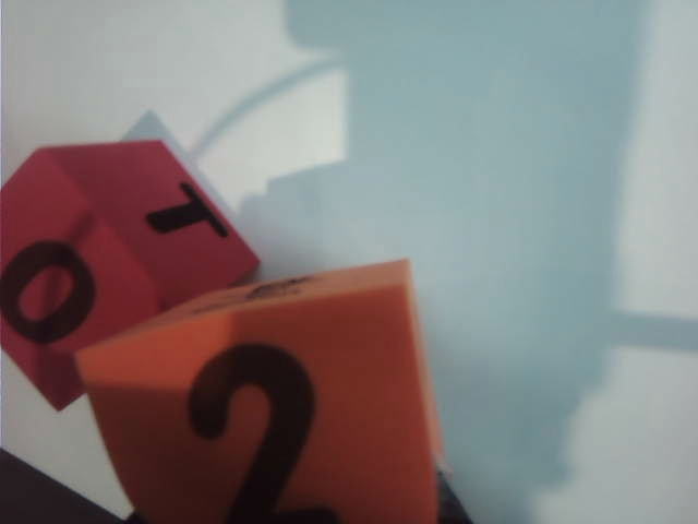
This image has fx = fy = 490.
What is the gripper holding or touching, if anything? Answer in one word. Block
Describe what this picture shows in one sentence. An orange block marked with a 2 is at the front, partly in front of a red block marked with O and T, above a pale surface with a bluish-grey shadow.
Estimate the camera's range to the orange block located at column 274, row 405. 0.075 metres.
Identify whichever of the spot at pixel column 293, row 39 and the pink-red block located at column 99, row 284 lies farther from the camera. The spot at pixel column 293, row 39.
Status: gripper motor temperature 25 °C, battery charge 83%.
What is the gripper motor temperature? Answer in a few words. 25 °C
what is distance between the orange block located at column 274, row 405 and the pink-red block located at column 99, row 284 0.070 metres.
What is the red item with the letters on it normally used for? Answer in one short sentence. It is normally used as a toy for stacking and learning letters.
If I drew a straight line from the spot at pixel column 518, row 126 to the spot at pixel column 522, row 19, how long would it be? 0.028 metres.
